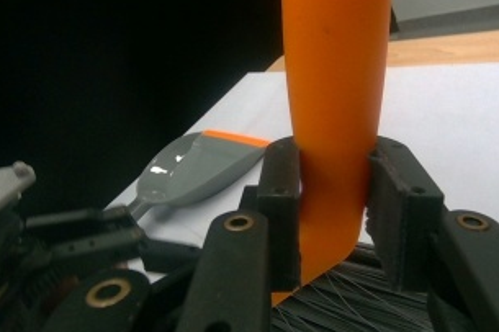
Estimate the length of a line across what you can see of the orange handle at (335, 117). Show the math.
Physical size: about 2.2 cm
Endpoints: (292, 117), (378, 117)
Size in pixels = 378 - 292 = 86 px
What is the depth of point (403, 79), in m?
0.415
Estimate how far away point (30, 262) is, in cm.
18.7
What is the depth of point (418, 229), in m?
0.076
